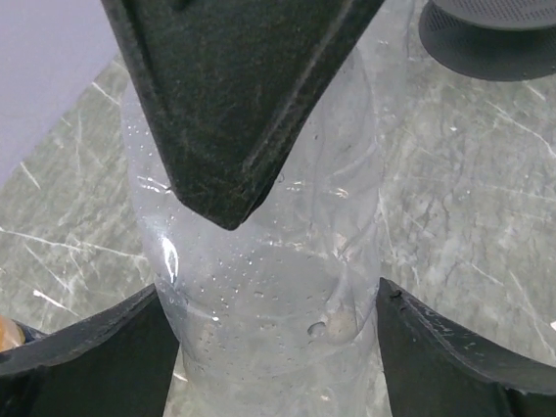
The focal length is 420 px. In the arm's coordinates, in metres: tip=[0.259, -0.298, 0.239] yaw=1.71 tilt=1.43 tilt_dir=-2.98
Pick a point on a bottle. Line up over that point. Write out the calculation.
Bottle: pixel (266, 286)
Spot straight below the gripper: (281, 287)
Offset right in the image ≈ -0.001 m
Offset up in the image ≈ -0.007 m
Image right, in the arm's axes = (cos(yaw), sin(yaw)) = (cos(1.71), sin(1.71)) = (-0.139, 0.990)
Image up, in the arm's axes = (-sin(yaw), cos(yaw)) = (-0.990, -0.139)
Move = offset right * image right + offset up * image up = -0.001 * (-0.139, 0.990) + (-0.007) * (-0.990, -0.139) = (0.007, 0.000) m
Goal = tip + move = (0.259, -0.298) + (0.007, 0.000) = (0.266, -0.298) m
Distance to move = sqrt(0.007^2 + 0.000^2) = 0.007 m
Lined up to begin with (within 0.02 m)? 0.007 < 0.02, so yes
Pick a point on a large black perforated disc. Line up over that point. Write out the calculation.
Large black perforated disc: pixel (496, 56)
Spot straight below the gripper: (281, 287)
Offset right in the image ≈ 0.188 m
Offset up in the image ≈ 0.352 m
Image right, in the arm's axes = (cos(yaw), sin(yaw)) = (cos(1.71), sin(1.71)) = (-0.139, 0.990)
Image up, in the arm's axes = (-sin(yaw), cos(yaw)) = (-0.990, -0.139)
Move = offset right * image right + offset up * image up = 0.188 * (-0.139, 0.990) + 0.352 * (-0.990, -0.139) = (-0.375, 0.137) m
Goal = tip + move = (0.259, -0.298) + (-0.375, 0.137) = (-0.116, -0.161) m
Distance to move = sqrt((-0.375)^2 + 0.137^2) = 0.399 m
Lined up to begin with (within 0.02 m)? 0.399 >= 0.02, so no
